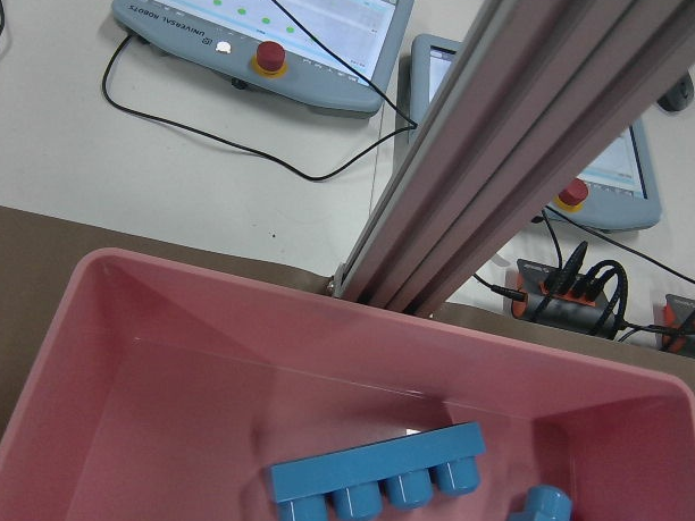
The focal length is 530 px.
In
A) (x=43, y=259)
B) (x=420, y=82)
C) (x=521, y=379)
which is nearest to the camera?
(x=521, y=379)

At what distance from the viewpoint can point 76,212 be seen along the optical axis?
1.550 ft

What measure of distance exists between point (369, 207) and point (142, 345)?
0.289 meters

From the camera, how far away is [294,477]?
0.282m

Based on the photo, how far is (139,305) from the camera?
0.943ft

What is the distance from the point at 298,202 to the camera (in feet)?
1.743

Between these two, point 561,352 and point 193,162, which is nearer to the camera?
point 561,352

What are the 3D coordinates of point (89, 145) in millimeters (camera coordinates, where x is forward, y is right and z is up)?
(506, -246, 109)

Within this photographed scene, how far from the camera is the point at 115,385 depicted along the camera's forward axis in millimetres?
312

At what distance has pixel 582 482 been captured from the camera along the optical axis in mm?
343

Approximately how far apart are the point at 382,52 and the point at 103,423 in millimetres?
491

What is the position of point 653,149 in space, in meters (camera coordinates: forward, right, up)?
(0.701, 0.407, 0.148)

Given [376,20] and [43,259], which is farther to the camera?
[376,20]

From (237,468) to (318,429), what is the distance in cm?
5.3

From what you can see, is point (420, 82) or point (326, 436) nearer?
point (326, 436)

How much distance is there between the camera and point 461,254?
280 mm

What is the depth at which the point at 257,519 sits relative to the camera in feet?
0.979

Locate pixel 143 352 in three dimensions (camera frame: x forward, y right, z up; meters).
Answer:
(0.324, -0.125, -0.056)

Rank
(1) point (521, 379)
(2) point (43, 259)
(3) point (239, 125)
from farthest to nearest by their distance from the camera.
(3) point (239, 125) → (2) point (43, 259) → (1) point (521, 379)

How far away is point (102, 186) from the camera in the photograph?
49.0cm

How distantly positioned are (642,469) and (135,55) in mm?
587

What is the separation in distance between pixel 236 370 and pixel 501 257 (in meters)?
0.332

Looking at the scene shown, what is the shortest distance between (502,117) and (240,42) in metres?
0.451
